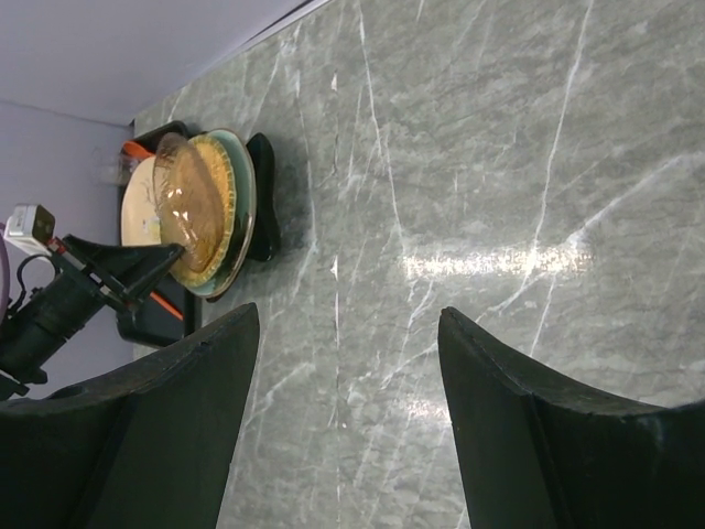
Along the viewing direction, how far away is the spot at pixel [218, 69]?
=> Roughly 23.7 inches.
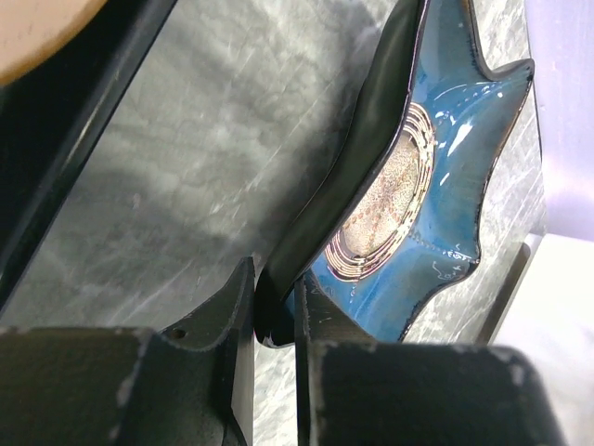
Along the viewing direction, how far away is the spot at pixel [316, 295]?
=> Roughly 4.0 inches.
